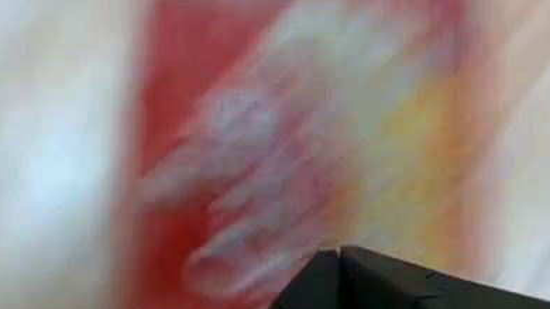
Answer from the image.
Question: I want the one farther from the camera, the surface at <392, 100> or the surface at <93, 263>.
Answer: the surface at <392, 100>

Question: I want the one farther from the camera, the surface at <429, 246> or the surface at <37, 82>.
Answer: the surface at <429, 246>

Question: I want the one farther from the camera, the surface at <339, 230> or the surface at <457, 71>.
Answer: the surface at <457, 71>

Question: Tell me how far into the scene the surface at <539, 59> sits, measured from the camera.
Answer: 172 mm

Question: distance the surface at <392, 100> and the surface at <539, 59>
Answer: 68 mm

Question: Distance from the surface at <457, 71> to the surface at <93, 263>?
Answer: 133 mm

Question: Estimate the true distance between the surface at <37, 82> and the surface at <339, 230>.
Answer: 93 mm

